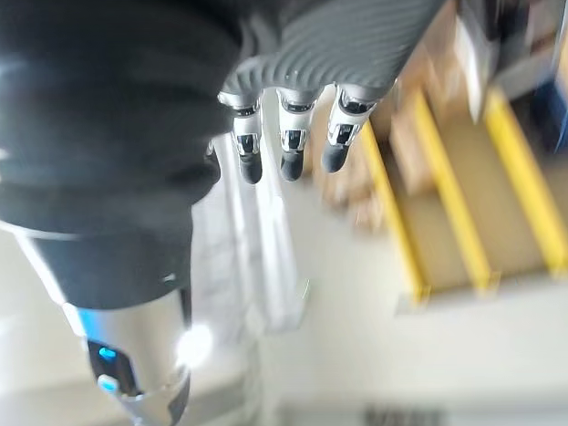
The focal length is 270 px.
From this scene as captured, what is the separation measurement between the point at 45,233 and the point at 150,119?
3.5 centimetres

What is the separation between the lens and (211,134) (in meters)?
0.06

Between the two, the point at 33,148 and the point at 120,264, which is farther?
the point at 120,264

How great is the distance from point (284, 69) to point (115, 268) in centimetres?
9.4

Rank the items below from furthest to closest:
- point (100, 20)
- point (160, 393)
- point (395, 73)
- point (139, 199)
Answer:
point (160, 393) > point (395, 73) > point (139, 199) > point (100, 20)

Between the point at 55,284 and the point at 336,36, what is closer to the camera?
the point at 336,36

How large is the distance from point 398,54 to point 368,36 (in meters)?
0.01

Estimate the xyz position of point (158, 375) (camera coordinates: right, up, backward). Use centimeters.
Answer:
(-5.9, -7.6, -12.3)

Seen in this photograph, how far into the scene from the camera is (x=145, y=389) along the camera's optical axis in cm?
16.9

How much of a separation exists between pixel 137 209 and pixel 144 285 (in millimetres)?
35

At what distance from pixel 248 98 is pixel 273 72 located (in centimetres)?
4.8

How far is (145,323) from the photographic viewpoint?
97 millimetres

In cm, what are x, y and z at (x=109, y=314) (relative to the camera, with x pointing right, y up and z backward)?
(-5.6, -3.3, -8.6)

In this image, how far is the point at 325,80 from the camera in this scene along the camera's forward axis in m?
0.09

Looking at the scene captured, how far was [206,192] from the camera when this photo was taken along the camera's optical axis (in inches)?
2.67

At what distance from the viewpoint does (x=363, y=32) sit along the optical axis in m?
0.07

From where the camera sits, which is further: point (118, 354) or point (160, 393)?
point (160, 393)

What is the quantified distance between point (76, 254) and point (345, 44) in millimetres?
87

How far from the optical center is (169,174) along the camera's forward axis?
0.193ft

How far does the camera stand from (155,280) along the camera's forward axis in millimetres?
86

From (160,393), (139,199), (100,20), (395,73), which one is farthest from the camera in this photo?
(160,393)

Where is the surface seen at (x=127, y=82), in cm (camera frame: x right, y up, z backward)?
(-2.6, 2.1, -4.5)

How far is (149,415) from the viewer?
0.20 meters
